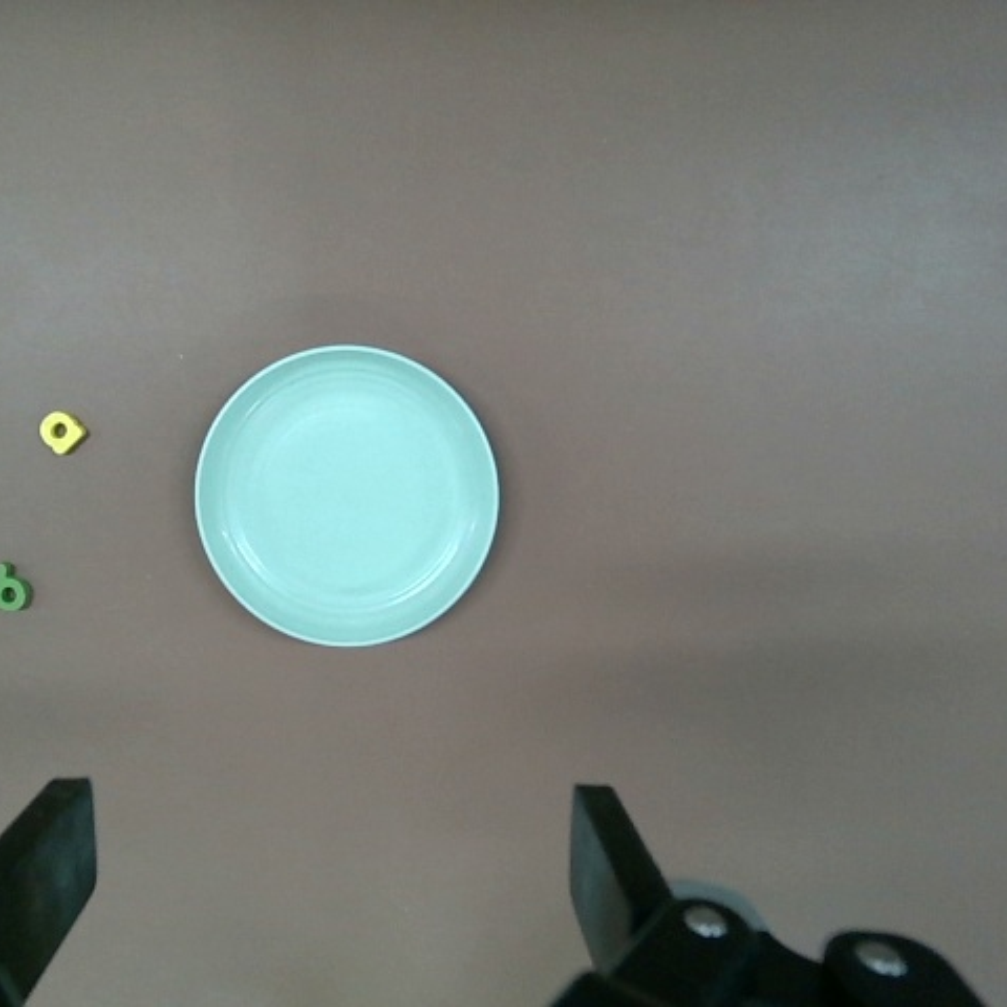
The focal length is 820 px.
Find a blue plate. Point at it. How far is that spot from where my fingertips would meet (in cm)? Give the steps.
Where the fingertips would meet: pixel (340, 802), depth ≈ 16.4 cm
Blue plate: pixel (349, 487), depth ≈ 55.1 cm
Forward = object depth - fingertip depth = 55.1 - 16.4 = 38.7 cm
Right of the fingertips ≈ -1.9 cm
Down from the fingertips ≈ -7.3 cm
Total distance = √(forward² + right² + down²) = √(38.7² + (-1.9)² + (-7.3)²) = 39.4 cm
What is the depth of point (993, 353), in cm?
53.5
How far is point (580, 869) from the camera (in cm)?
13.9
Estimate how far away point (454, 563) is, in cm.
54.8
